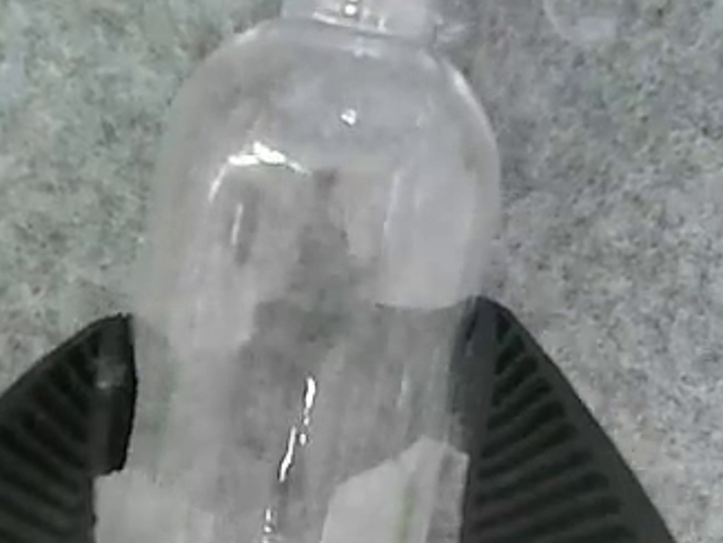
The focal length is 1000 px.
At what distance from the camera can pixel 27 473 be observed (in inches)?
3.85

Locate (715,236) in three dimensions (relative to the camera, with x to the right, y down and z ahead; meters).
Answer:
(0.056, -0.006, 0.162)

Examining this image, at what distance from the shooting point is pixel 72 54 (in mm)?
129

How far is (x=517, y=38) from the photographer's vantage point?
0.144m

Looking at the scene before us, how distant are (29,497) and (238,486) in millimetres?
48

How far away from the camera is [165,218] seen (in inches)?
5.27

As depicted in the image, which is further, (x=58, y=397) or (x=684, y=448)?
(x=684, y=448)

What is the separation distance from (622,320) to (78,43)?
93mm

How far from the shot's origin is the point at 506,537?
95 millimetres

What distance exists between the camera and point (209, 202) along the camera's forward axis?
0.129 meters

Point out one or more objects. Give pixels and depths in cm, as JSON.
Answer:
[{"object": "uncapped bottle", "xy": [327, 207], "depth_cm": 13.2}]

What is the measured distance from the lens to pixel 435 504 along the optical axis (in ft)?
0.491

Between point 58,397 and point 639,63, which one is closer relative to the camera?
point 58,397

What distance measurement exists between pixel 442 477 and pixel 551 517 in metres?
0.052

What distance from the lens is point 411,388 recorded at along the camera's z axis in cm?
14.2

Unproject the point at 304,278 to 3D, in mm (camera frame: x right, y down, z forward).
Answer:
(-8, 1, 134)

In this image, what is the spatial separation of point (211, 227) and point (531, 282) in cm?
5.3
